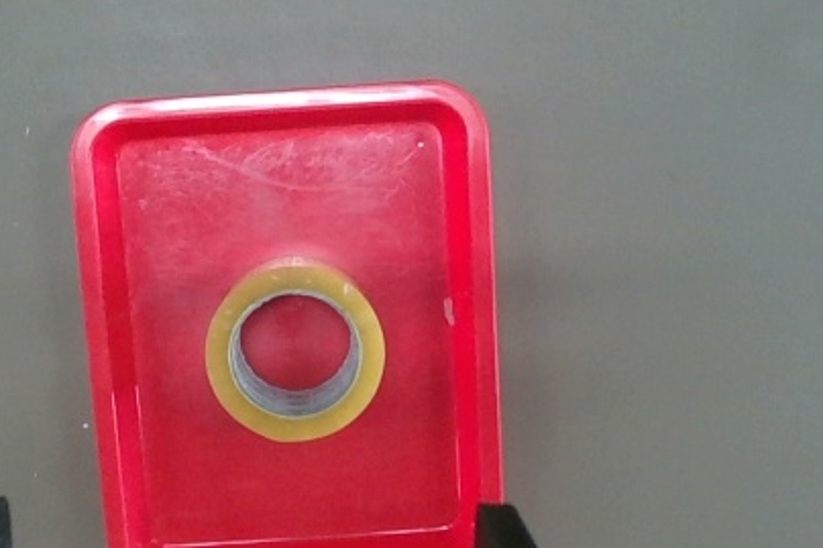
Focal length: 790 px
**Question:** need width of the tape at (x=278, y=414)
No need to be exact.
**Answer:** 4 inches

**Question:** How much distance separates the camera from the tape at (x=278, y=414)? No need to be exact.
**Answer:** 20 inches

